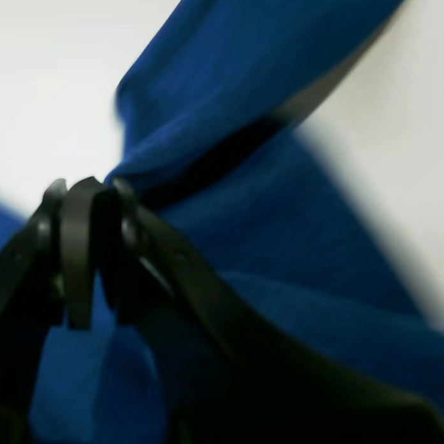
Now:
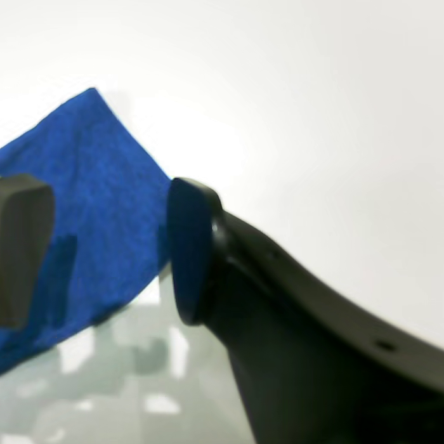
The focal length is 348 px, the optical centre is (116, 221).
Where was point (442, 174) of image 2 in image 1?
out of view
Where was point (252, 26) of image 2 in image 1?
out of view
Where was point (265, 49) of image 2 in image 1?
out of view
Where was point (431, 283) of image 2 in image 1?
out of view
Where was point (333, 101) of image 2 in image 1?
out of view
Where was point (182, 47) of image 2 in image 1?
out of view
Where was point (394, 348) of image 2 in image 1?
on the gripper
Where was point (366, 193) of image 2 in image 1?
out of view
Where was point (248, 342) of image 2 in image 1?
on the gripper
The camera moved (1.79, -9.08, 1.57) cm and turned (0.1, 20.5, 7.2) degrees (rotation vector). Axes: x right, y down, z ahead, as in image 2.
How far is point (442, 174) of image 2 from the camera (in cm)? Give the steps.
In image 1: out of view, so can't triangulate
Depth by eye ≈ 15.6 cm
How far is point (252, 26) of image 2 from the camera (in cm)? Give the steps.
In image 1: out of view, so can't triangulate
Depth by eye ≈ 17.7 cm
